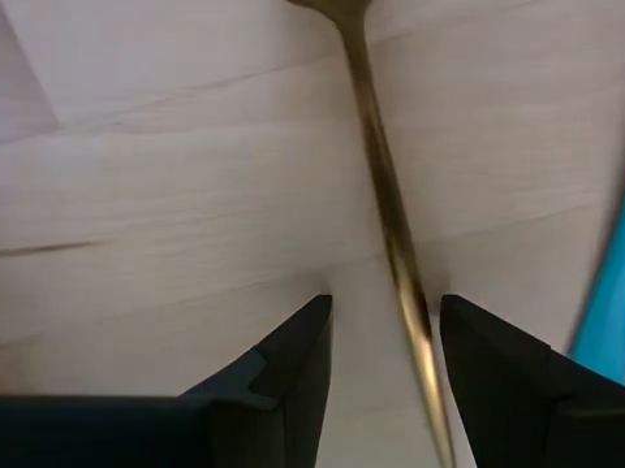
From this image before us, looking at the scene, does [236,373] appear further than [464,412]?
No

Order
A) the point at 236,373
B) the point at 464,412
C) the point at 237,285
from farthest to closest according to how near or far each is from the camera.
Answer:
the point at 237,285, the point at 464,412, the point at 236,373

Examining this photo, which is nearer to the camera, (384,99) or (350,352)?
(384,99)

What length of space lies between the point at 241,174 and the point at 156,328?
4.8cm

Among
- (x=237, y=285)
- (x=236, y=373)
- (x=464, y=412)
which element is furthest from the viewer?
(x=237, y=285)

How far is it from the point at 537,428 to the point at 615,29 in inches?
3.28

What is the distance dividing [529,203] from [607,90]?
0.030m

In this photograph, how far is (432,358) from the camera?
115 millimetres

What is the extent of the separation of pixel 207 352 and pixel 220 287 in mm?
20

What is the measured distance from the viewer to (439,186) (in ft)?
0.323

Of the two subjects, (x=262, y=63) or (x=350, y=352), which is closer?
(x=262, y=63)

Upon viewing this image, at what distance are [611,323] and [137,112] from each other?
0.130m

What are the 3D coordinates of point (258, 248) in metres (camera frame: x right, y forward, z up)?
(-0.013, 0.105, -0.004)

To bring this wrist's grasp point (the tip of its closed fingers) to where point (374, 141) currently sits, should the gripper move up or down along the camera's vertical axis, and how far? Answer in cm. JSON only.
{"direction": "up", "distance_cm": 4.1}

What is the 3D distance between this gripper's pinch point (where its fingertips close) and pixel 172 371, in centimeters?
6.1

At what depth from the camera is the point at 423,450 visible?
0.126m

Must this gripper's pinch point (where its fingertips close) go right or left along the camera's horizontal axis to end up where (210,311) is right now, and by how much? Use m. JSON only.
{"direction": "left", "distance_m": 0.045}

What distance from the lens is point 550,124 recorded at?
0.092 meters

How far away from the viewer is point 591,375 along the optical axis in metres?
0.062

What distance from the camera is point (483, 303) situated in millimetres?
109

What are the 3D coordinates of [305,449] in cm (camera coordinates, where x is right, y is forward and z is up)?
(-0.1, 7.2, -3.7)

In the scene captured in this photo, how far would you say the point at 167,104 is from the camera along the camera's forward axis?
3.72 inches

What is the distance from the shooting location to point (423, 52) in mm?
89

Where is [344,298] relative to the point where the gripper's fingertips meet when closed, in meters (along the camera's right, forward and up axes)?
(-0.011, 0.001, 0.004)

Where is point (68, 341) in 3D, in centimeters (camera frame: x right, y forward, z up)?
(-6.4, 11.6, -2.8)

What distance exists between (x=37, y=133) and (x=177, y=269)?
1.68 inches

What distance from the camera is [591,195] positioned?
9.7 cm
